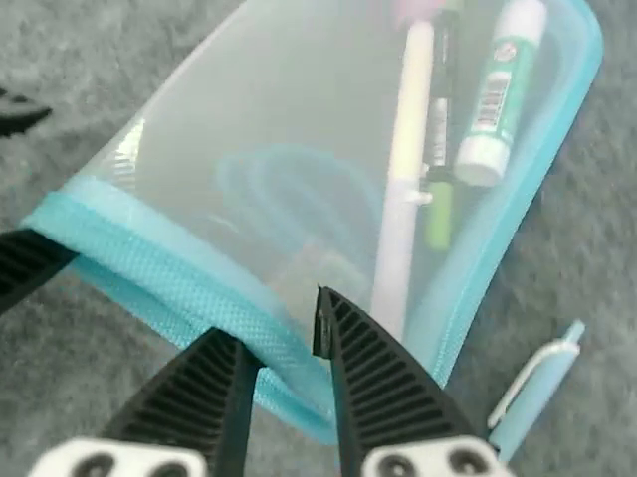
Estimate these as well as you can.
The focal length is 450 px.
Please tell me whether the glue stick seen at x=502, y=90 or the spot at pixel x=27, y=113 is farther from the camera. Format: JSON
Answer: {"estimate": "glue stick seen at x=502, y=90"}
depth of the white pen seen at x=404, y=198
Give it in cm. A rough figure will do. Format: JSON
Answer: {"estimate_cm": 19}
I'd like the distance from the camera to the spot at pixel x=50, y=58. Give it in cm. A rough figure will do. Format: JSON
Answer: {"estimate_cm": 18}
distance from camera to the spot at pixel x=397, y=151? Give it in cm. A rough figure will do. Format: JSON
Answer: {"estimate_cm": 19}
